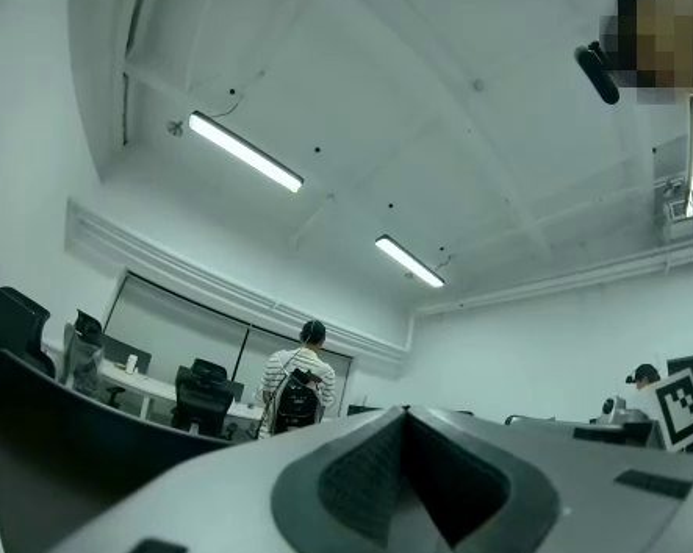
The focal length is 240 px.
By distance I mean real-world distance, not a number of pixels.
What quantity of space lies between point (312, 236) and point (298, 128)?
4.969ft

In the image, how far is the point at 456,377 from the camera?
311.0 cm

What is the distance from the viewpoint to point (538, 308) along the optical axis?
8.346 ft

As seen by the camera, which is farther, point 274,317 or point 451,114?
point 274,317

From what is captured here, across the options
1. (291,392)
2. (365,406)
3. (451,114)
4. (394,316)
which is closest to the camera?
(291,392)

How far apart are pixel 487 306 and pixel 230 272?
368.3 centimetres

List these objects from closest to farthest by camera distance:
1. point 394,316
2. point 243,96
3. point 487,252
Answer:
1. point 243,96
2. point 487,252
3. point 394,316

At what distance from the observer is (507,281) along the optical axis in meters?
3.019

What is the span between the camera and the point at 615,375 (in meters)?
1.423

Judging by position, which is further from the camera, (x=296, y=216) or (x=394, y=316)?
(x=394, y=316)

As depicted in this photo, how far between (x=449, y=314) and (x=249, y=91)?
13.450 feet

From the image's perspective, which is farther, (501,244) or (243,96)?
(501,244)

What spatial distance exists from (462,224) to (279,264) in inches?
98.17

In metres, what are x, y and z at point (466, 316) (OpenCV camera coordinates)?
(1.935, 0.649, 3.453)

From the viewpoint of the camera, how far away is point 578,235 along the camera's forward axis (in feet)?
7.066

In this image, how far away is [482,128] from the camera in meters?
1.715

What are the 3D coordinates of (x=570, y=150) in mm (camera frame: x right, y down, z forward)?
(2030, -1273, 1471)

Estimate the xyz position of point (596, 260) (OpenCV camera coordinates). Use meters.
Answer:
(3.205, -0.276, 2.012)

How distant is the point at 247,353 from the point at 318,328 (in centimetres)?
202.5

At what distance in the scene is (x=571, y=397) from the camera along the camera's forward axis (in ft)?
5.702

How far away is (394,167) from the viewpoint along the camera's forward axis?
2.388 m

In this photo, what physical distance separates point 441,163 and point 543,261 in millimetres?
2150

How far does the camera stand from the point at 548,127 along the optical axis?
1424mm
